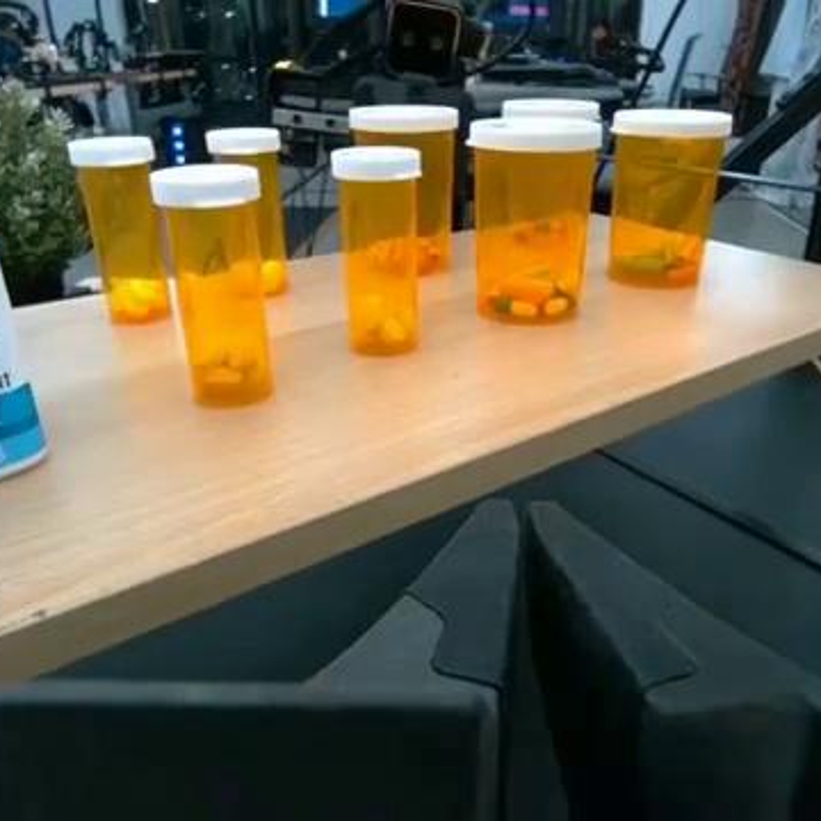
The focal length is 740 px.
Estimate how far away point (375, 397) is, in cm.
21.5
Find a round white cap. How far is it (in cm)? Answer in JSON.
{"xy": [99, 151], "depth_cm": 24.0}
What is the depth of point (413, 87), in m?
0.457
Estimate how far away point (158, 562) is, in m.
0.146
